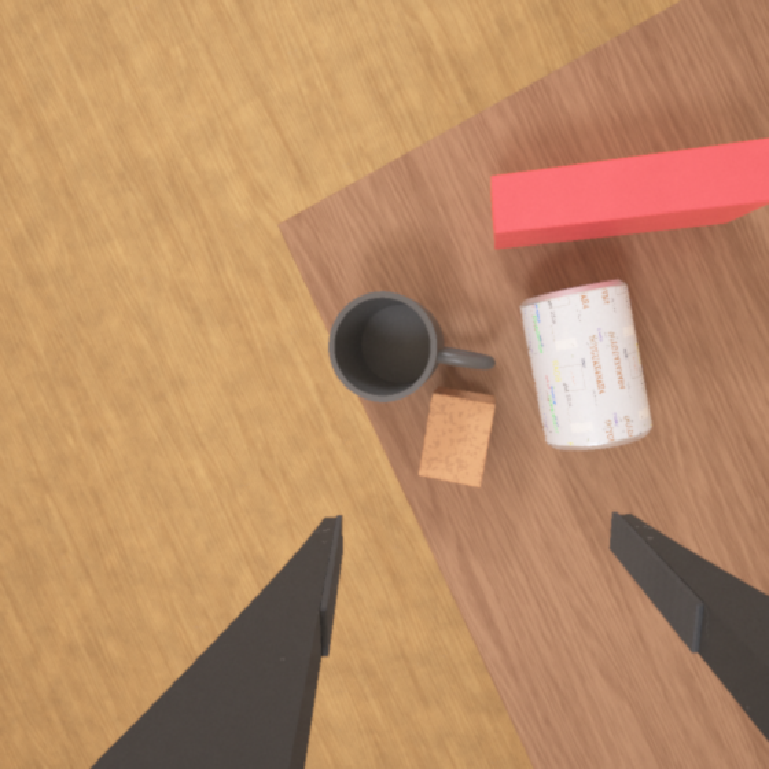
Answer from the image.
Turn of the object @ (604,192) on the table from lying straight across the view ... 5 deg
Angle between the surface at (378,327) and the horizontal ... 0 deg
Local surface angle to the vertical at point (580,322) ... 86 deg
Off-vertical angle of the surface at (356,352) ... 3 deg
